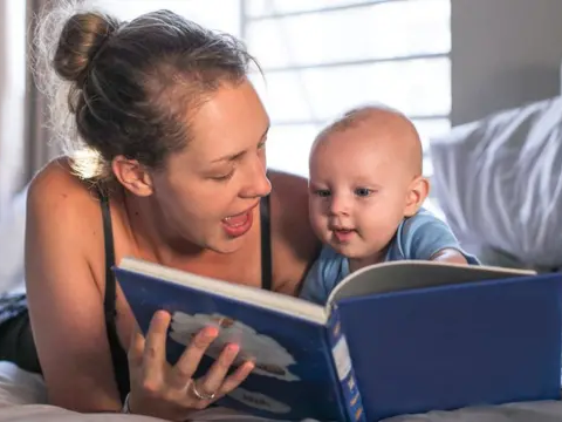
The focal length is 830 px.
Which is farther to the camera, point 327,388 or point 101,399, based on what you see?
point 101,399

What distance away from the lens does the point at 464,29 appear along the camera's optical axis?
205 centimetres

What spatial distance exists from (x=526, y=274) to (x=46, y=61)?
0.80 m

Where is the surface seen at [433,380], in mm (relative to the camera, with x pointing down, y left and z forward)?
(159, -144, 776)

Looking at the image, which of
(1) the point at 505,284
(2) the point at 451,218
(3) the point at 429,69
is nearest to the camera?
(1) the point at 505,284

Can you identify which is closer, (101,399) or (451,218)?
(101,399)

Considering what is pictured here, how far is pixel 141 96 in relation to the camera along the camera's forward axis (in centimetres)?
100

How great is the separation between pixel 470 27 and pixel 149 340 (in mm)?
1469

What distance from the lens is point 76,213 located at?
1.14 metres

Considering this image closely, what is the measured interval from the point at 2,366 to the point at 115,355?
235 millimetres

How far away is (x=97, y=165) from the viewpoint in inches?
45.1

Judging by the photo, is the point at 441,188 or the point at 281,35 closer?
the point at 441,188

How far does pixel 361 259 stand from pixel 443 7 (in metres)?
1.19

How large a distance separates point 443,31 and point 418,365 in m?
1.51

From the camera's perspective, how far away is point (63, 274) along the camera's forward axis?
111 cm

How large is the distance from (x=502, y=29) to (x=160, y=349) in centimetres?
145

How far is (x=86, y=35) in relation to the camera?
1.08 m

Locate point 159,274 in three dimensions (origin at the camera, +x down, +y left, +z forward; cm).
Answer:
(6, 11, 76)

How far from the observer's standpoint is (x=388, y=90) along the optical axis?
2.25m

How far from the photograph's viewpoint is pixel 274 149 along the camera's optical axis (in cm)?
242

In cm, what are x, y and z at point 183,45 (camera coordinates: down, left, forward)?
(-20, 12, 102)

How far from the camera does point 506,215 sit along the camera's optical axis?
5.56 ft

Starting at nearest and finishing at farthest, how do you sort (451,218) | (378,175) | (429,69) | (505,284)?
1. (505,284)
2. (378,175)
3. (451,218)
4. (429,69)
